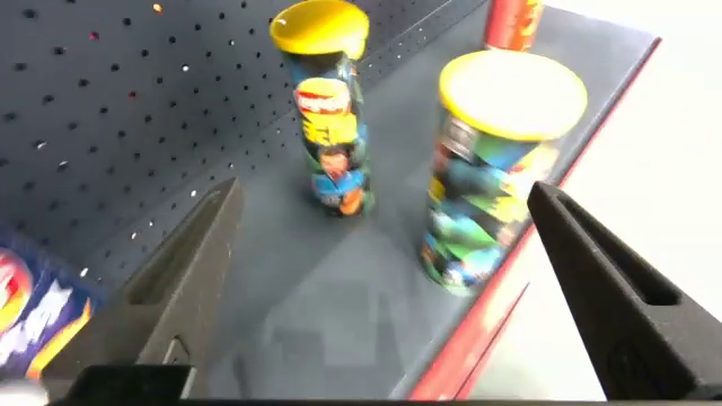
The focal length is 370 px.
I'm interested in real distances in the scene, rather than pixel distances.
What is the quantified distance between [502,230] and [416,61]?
0.419 metres

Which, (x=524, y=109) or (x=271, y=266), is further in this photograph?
(x=271, y=266)

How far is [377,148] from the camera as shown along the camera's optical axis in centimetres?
47.8

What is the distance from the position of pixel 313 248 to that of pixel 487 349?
191mm

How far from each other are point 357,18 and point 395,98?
11.24 inches

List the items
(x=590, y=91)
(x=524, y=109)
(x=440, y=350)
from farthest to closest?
(x=590, y=91)
(x=440, y=350)
(x=524, y=109)

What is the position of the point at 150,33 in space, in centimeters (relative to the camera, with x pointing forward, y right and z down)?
(30.9, -17.7, -14.7)

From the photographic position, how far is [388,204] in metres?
0.416

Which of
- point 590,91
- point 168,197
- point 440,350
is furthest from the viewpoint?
point 590,91

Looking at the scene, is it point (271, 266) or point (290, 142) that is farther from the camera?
point (290, 142)

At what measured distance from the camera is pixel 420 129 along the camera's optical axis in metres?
0.495

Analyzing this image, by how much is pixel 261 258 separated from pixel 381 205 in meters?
0.142

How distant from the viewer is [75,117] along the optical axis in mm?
297

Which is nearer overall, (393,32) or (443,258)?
(443,258)

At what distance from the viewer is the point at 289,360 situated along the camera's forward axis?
31.3cm

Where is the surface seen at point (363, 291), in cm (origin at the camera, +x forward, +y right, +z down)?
(34.8, 0.2, 7.8)

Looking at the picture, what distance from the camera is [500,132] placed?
0.192 metres

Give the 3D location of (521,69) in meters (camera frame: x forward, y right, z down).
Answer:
(0.216, 0.094, -0.081)

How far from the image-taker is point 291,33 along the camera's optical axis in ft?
0.849

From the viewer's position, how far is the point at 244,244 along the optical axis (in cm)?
40.0

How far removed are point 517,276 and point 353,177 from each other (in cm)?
18.4

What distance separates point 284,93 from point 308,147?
0.145 metres

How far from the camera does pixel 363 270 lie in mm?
363
